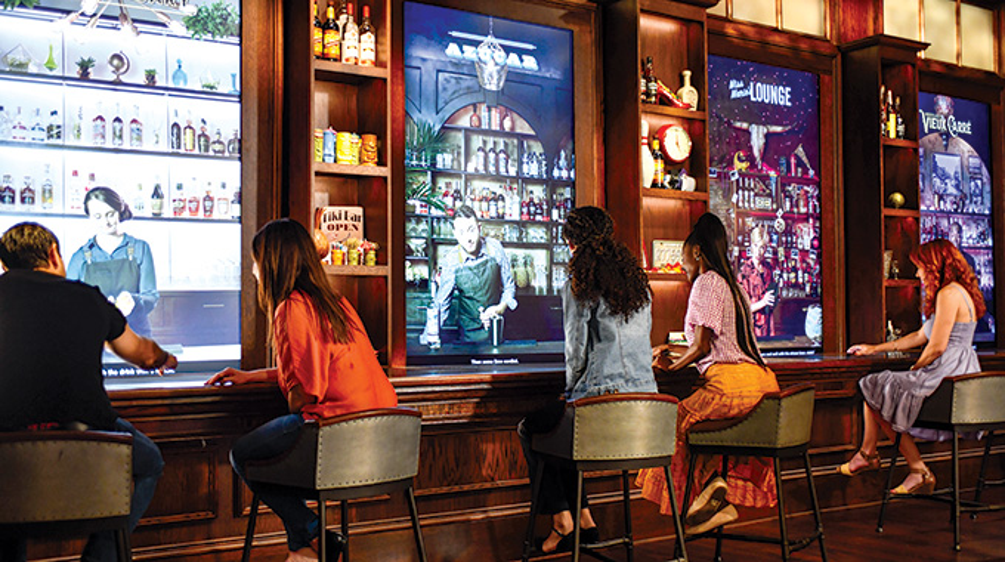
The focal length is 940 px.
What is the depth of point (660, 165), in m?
5.609
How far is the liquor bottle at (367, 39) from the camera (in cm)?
462.9
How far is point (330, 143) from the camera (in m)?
4.529
